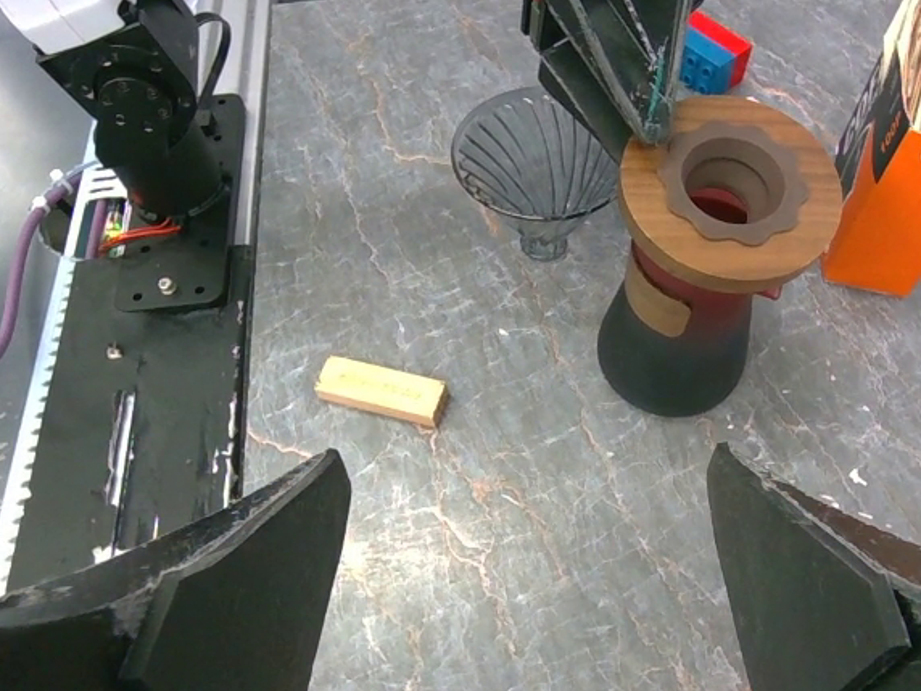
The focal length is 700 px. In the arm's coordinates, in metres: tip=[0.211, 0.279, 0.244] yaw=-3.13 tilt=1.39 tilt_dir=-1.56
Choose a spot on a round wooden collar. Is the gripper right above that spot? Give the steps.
Round wooden collar: pixel (730, 268)
Where the gripper would land: (525, 643)
Offset right in the image: about 0.083 m
Offset up in the image: about 0.127 m
Image right, in the arm's axes = (cos(yaw), sin(yaw)) = (cos(-3.13), sin(-3.13)) = (-1.000, -0.012)
Image up, in the arm's axes = (-sin(yaw), cos(yaw)) = (0.012, -1.000)
Move = offset right * image right + offset up * image up = 0.083 * (-1.000, -0.012) + 0.127 * (0.012, -1.000) = (-0.081, -0.128) m
New position = tip + move = (0.211, 0.279) + (-0.081, -0.128) = (0.130, 0.151) m
Length of the move = sqrt((-0.081)^2 + (-0.128)^2) = 0.151 m
Lined up (within 0.02 m)? 0.151 >= 0.02, so no
